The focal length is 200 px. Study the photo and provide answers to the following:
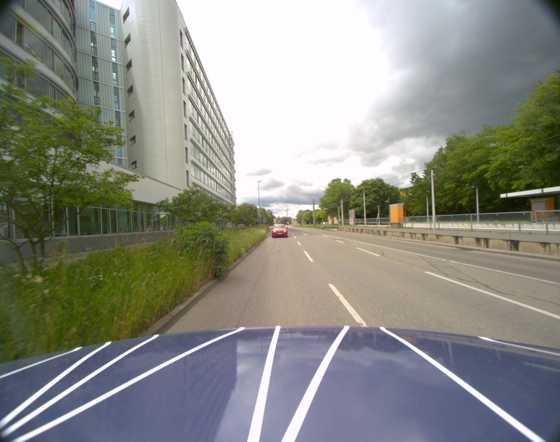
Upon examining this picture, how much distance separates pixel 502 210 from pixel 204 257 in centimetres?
4242

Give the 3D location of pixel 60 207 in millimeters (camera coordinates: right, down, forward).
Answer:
(-4461, -274, 4101)

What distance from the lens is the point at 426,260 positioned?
823 cm

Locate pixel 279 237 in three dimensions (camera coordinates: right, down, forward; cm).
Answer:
(-7, 188, 2234)

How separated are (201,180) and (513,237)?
35.4m

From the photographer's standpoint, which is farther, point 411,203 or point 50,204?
point 411,203

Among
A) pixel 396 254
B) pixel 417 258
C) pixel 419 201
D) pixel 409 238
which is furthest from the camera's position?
pixel 419 201

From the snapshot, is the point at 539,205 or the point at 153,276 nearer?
the point at 153,276

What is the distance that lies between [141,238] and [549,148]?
33.2m

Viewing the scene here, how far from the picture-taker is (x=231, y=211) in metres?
20.8

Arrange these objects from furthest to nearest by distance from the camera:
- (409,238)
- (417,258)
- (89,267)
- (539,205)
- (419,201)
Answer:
(419,201) → (539,205) → (409,238) → (417,258) → (89,267)

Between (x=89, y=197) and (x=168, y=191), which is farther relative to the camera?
(x=168, y=191)

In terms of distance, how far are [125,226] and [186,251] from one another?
49.0ft

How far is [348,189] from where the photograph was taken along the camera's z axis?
70456 millimetres

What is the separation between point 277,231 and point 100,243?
14088 mm

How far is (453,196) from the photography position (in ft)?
114

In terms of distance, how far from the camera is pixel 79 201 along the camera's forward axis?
3914mm

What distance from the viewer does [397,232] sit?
54.2ft

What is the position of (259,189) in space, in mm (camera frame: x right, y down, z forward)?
(-3364, -5108, 32742)

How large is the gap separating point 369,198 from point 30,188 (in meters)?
66.1

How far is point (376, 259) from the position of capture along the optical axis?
877cm

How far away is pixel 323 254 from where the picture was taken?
10519mm

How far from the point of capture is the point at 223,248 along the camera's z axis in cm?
558
